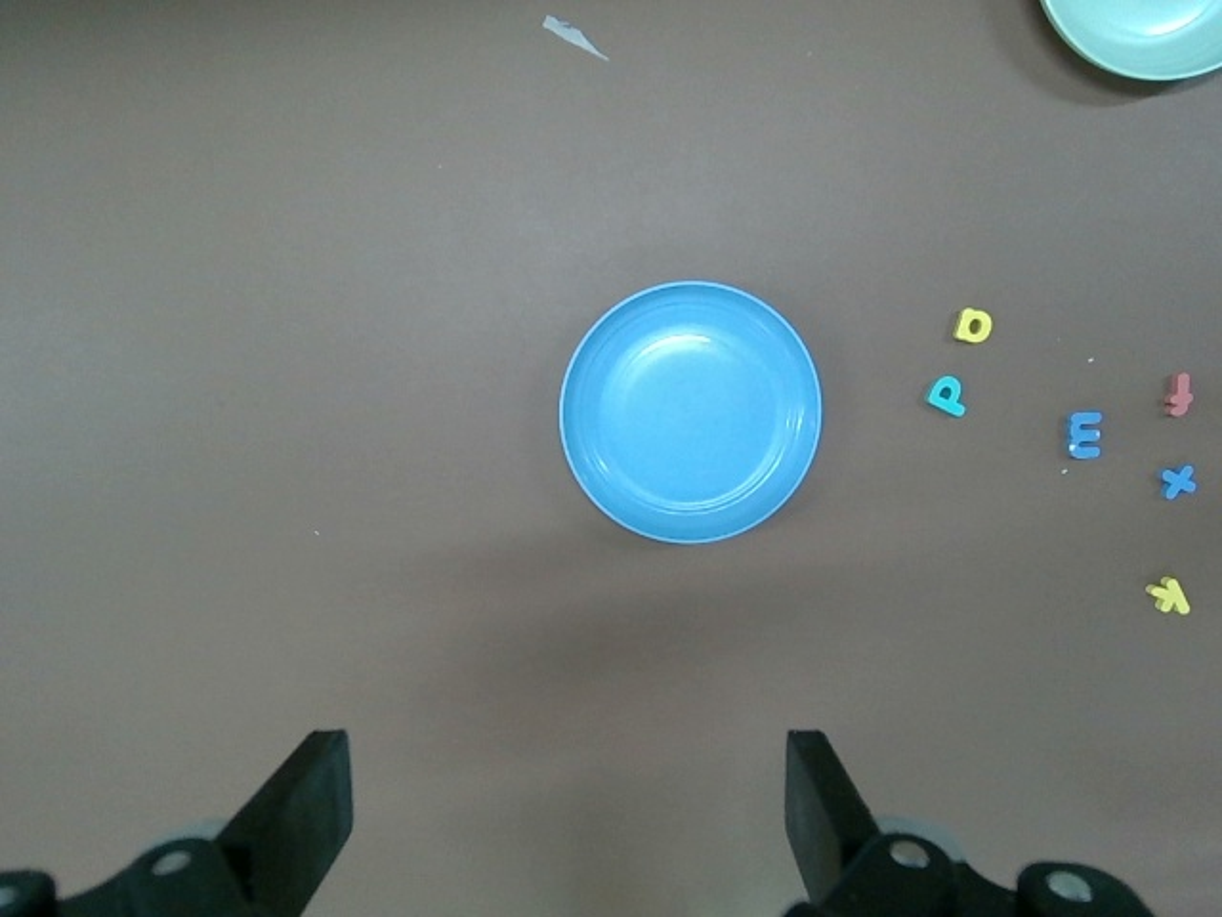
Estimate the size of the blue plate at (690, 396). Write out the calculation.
Real size ≈ 19.8 cm
Opposite edges: (690, 281), (690, 543)
Size in pixels = 543 − 281 = 262 px
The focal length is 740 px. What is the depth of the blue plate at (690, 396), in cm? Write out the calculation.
Distance from the camera = focal length × real size ÷ size in pixels = 740 × 19.8 ÷ 262 = 55.9 cm
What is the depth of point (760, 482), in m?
0.575
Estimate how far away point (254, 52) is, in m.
0.544
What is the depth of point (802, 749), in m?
0.140
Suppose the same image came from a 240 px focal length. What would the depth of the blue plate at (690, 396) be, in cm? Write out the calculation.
Distance from the camera = focal length × real size ÷ size in pixels = 240 × 19.8 ÷ 262 = 18.1 cm
